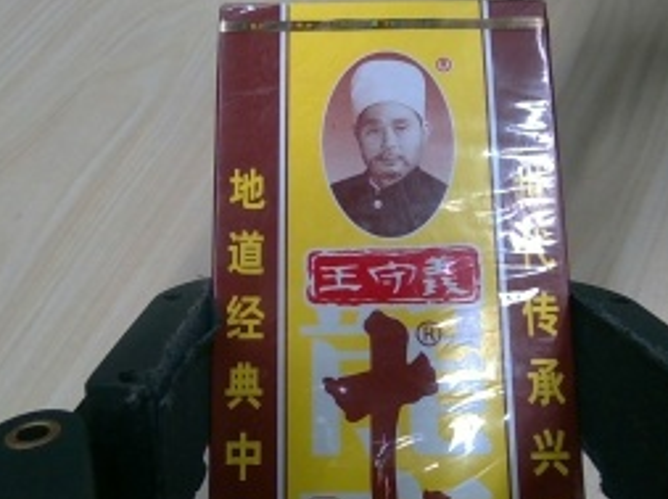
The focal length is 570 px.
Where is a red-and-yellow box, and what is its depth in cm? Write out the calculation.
Position in the image: (386, 297)
Endpoints: (215, 300), (566, 300)
Size in the image = 566 − 215 = 351 px
True size ≈ 5.1 cm
Depth = focal length × true size / size in the image = 570 × 5.1 / 351 = 8.3 cm
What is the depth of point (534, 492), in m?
0.078
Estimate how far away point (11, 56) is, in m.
0.237
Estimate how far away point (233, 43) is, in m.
0.088
